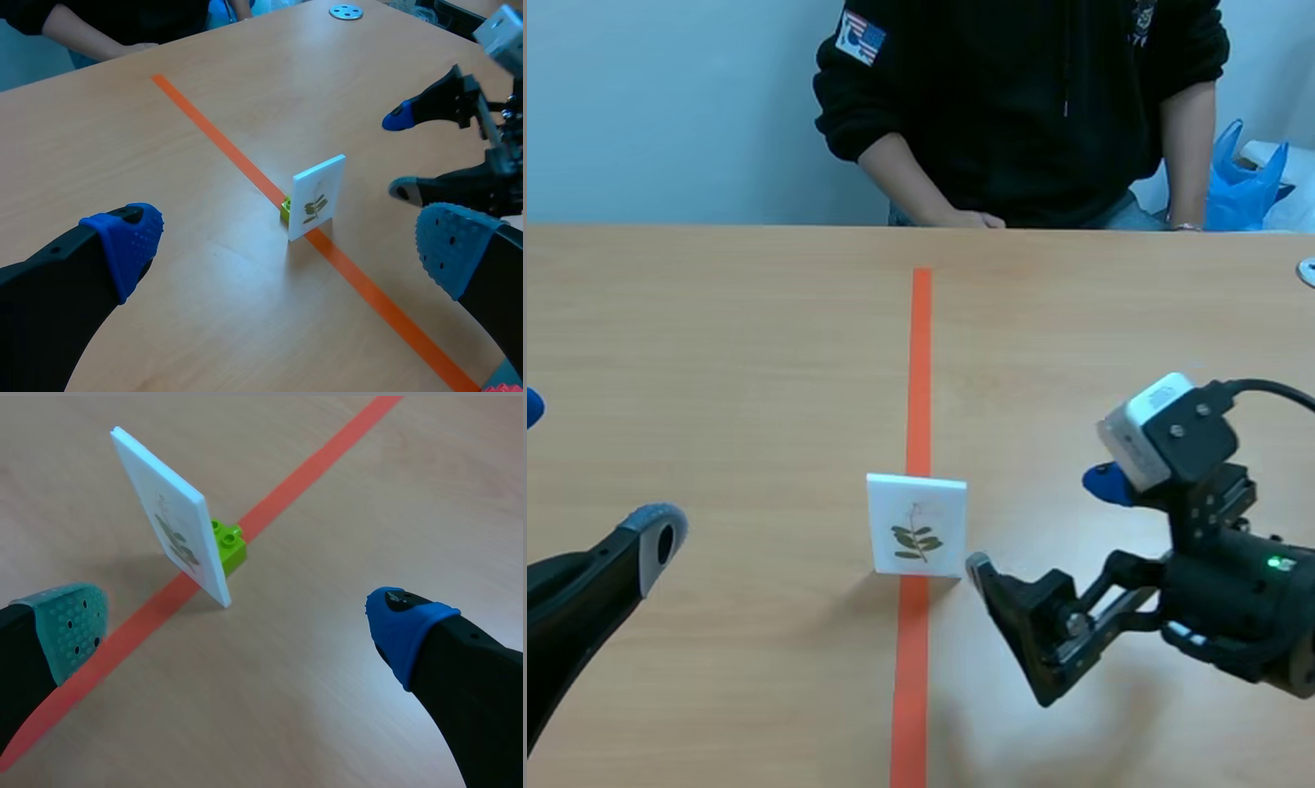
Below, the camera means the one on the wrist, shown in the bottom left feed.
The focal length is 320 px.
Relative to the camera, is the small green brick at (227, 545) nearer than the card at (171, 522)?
nope
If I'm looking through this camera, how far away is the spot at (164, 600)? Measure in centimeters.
That's 22 centimeters.
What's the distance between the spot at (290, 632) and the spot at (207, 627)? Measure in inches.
My estimate is 2 inches.
